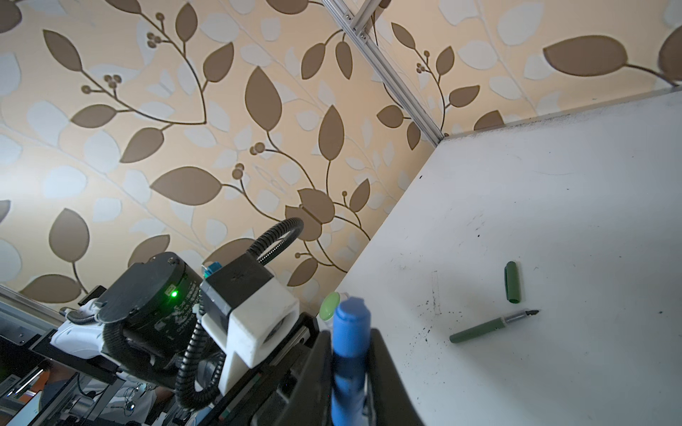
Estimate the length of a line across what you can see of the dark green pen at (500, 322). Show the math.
Actual size ≈ 12.1 cm
Opposite edges: (450, 340), (537, 310)
Size in the image = √((537 − 450)² + (340 − 310)²) = 92 px
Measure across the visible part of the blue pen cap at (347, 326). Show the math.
Actual size ≈ 1.2 cm
Opposite edges: (334, 326), (370, 328)
Size in the image = √((370 − 334)² + (328 − 326)²) = 36 px
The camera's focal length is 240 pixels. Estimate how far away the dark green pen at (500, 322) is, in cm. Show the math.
Distance = focal length × actual size ÷ size in the image = 240 × 12.1 ÷ 92 = 31.6 cm
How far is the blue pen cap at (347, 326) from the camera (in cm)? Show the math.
Distance = focal length × actual size ÷ size in the image = 240 × 1.2 ÷ 36 = 8.0 cm
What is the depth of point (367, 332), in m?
0.081
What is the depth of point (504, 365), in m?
0.296
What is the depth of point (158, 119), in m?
0.583
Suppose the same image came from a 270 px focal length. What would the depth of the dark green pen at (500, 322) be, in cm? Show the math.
Distance = focal length × actual size ÷ size in the image = 270 × 12.1 ÷ 92 = 35.5 cm
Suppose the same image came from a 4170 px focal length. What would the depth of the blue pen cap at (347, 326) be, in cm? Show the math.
Distance = focal length × actual size ÷ size in the image = 4170 × 1.2 ÷ 36 = 139.0 cm
